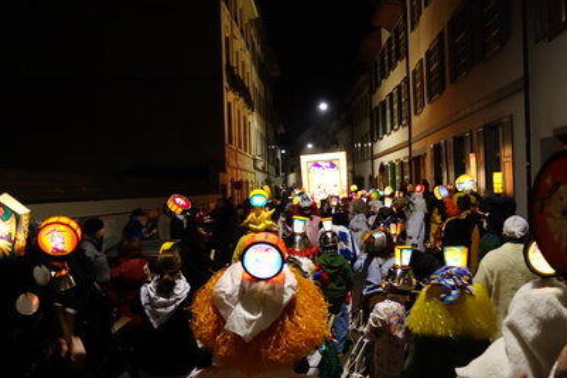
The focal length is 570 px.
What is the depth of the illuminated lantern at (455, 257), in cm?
330.0
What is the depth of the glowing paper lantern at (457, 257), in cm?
330.0
